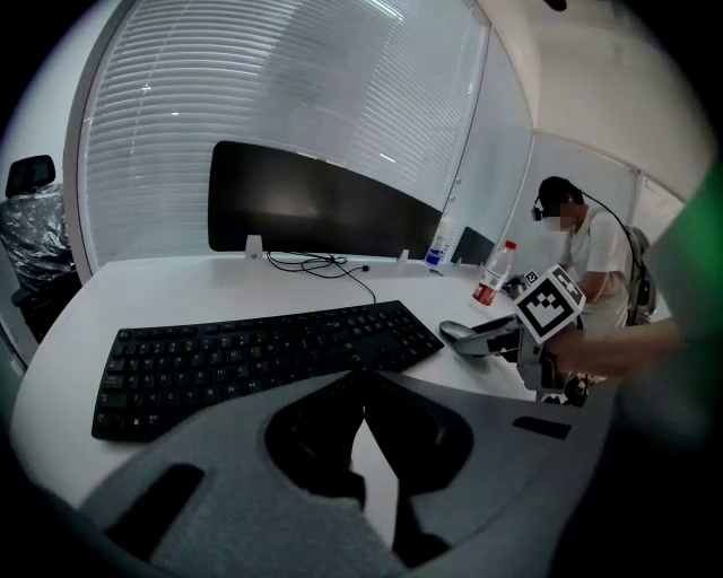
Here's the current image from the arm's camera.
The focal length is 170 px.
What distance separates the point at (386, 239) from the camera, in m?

about 0.588 m

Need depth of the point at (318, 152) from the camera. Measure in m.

about 0.361 m

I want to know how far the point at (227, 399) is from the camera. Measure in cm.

about 10.7 cm

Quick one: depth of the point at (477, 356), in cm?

about 26.2 cm

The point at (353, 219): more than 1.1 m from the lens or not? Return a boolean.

false

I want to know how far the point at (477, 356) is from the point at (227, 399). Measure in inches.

about 14.2 in

